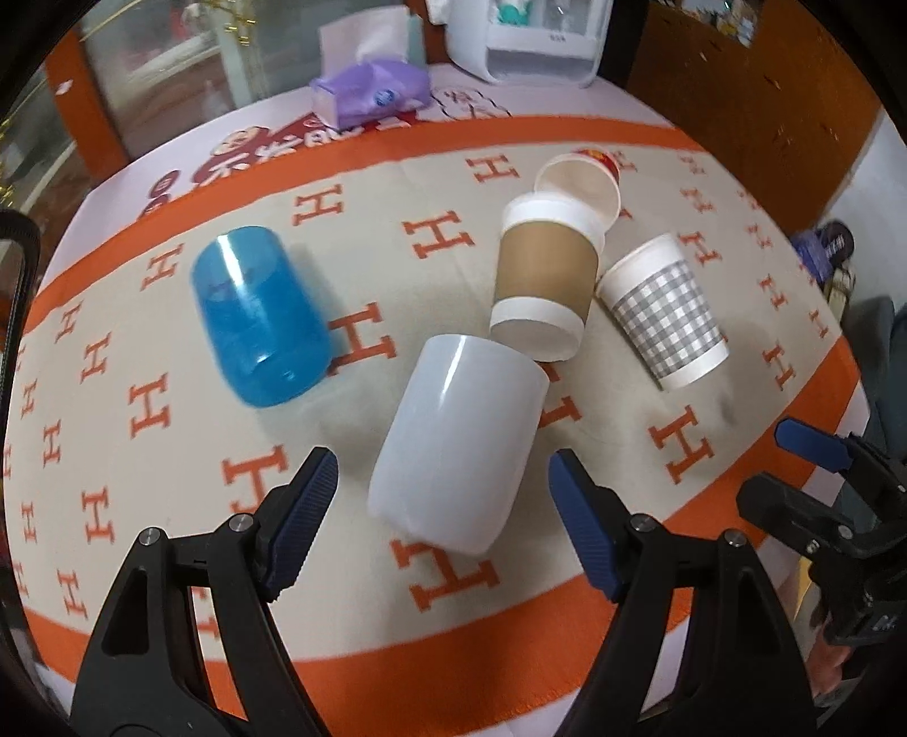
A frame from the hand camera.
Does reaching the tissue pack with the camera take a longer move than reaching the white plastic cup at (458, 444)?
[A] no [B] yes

B

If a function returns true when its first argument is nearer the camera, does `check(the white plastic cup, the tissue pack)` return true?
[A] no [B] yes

B

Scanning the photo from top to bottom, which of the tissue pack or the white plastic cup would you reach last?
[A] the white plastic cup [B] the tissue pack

A

